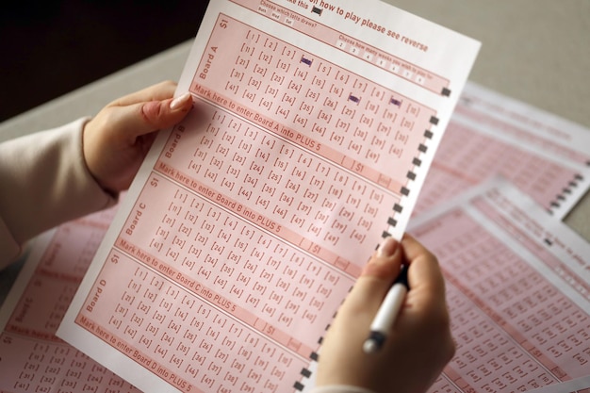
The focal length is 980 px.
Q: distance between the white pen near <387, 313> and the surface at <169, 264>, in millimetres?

131 mm

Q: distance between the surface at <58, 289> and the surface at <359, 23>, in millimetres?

236 mm

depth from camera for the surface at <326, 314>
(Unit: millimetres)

485 mm

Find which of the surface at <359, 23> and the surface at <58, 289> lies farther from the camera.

the surface at <58, 289>

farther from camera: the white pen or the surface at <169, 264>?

the surface at <169, 264>

